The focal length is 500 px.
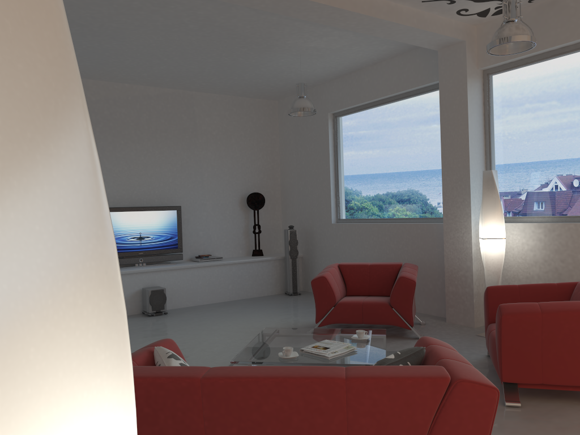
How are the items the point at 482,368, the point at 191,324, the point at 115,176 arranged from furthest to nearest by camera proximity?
the point at 115,176 → the point at 191,324 → the point at 482,368

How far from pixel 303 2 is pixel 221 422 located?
3754 millimetres

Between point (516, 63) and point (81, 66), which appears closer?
point (516, 63)

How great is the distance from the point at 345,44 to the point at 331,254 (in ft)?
11.1

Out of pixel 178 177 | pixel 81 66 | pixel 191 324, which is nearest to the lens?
pixel 191 324

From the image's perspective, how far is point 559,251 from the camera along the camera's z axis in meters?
5.15

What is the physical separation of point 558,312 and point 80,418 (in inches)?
143

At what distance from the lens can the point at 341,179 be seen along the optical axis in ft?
26.8

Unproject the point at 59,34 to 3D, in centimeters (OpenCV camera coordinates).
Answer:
(-23, -18, 50)

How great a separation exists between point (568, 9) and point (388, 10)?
178 centimetres

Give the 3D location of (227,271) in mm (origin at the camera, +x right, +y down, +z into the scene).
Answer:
(-1005, 868, 8142)

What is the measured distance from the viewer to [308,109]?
256 inches

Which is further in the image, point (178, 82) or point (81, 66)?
point (178, 82)

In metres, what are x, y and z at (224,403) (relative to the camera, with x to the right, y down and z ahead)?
(-0.27, 0.77, 2.07)

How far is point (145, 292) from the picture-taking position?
23.7ft

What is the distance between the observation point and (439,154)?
21.4ft

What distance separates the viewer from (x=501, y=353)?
359 cm

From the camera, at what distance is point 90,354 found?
499 mm

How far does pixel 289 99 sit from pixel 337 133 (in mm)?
1411

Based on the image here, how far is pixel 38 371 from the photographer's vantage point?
1.41 ft

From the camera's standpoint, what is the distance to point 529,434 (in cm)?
307

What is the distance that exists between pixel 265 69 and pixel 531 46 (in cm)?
400

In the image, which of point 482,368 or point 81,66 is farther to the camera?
point 81,66
